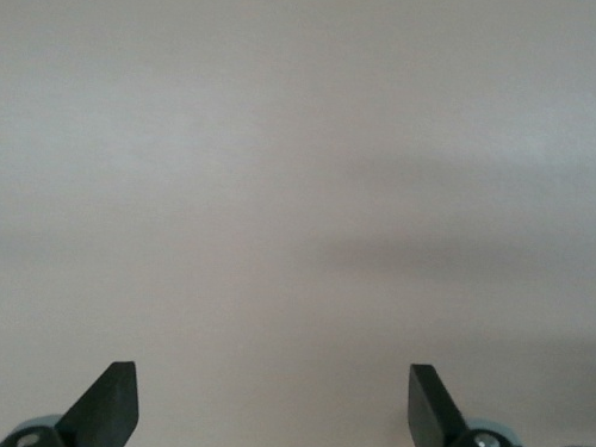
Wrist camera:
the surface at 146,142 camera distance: 508 mm
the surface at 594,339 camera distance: 544 mm
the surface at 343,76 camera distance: 497 mm
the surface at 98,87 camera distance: 498 mm
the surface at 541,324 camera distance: 542 mm
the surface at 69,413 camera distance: 119 mm
